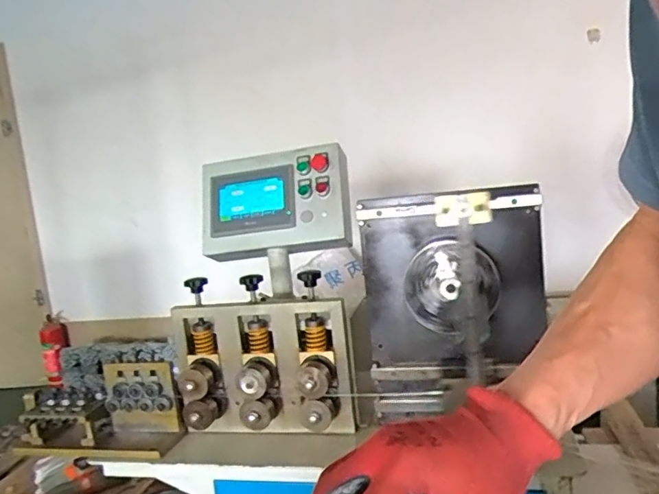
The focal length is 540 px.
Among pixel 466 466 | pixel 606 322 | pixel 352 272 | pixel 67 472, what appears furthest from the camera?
pixel 352 272

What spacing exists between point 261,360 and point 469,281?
1.418 feet

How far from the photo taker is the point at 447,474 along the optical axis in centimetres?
30.0

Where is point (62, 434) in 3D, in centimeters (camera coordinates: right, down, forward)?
(-56.0, 39.3, 113.9)

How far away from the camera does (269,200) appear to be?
1191 mm

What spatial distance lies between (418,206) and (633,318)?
25.24 inches

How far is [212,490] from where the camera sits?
1.049 meters

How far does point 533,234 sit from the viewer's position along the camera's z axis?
3.229 ft

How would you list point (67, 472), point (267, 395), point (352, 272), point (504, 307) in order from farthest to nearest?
1. point (352, 272)
2. point (67, 472)
3. point (267, 395)
4. point (504, 307)

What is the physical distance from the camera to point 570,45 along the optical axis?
93.89 inches

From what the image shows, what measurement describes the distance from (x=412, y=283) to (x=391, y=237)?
0.102 metres

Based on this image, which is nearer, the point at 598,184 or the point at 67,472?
the point at 67,472

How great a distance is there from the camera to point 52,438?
113.1cm

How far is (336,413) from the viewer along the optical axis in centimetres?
107.5

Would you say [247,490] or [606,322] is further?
[247,490]

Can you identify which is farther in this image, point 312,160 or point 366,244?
point 312,160

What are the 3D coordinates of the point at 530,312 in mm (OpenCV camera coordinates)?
(367, 120, 994)

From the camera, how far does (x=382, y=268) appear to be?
3.428 feet

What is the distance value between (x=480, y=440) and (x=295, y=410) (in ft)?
2.678

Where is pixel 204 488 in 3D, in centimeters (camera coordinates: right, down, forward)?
(-24.0, 46.6, 104.9)

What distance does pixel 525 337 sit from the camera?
39.06 inches

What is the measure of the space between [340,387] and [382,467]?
759 millimetres

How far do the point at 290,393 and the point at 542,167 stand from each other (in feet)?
6.248
